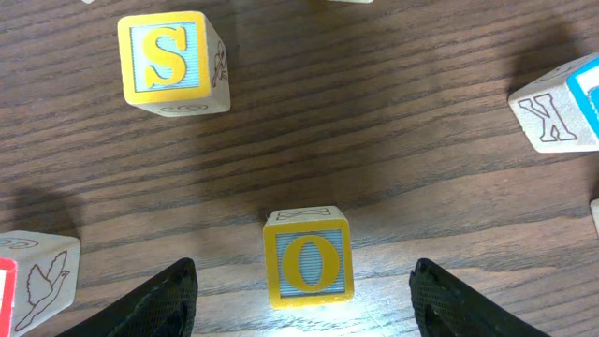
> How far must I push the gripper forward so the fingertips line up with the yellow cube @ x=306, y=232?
The yellow cube @ x=306, y=232 is 1.2 centimeters ahead.
